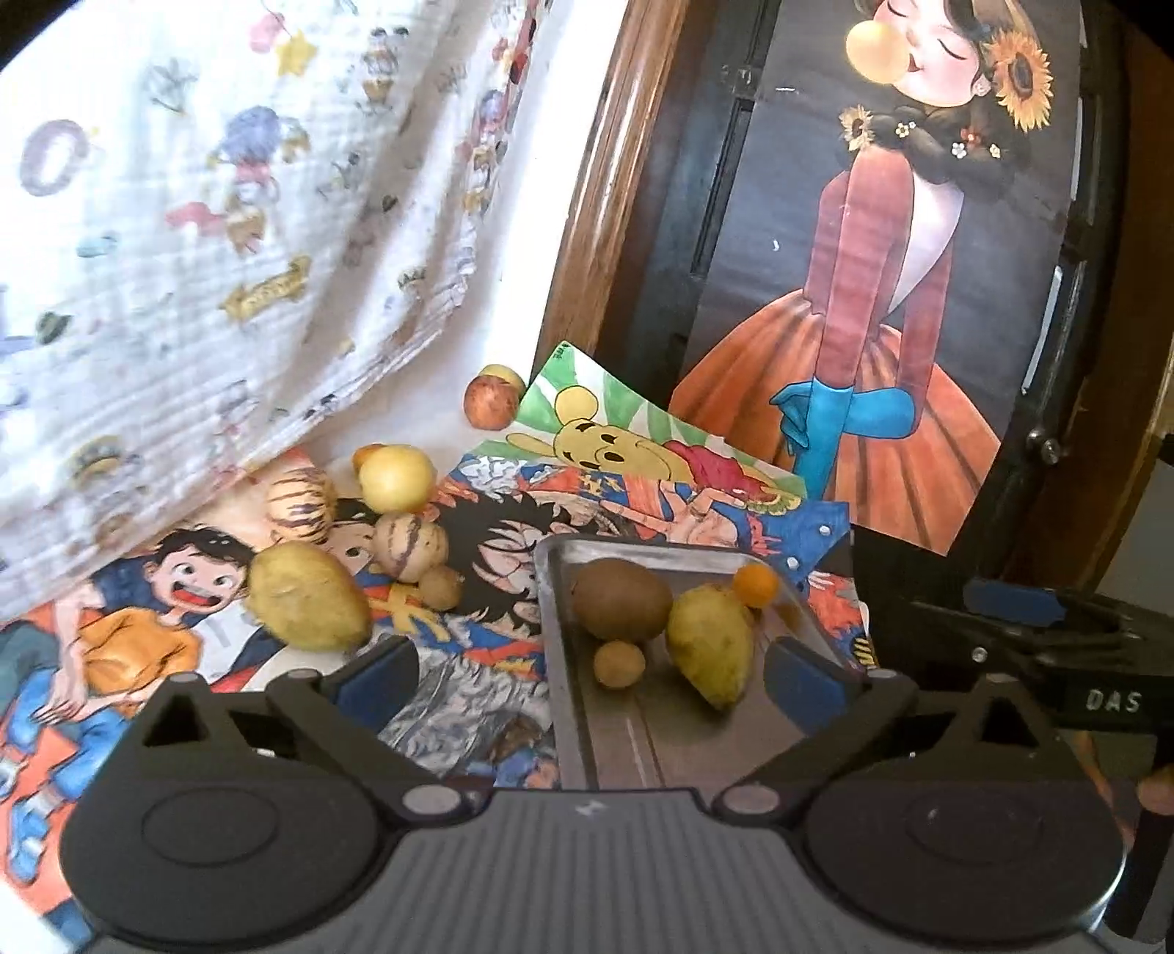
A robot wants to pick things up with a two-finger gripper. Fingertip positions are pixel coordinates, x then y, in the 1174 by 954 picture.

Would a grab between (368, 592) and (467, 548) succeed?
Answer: Yes

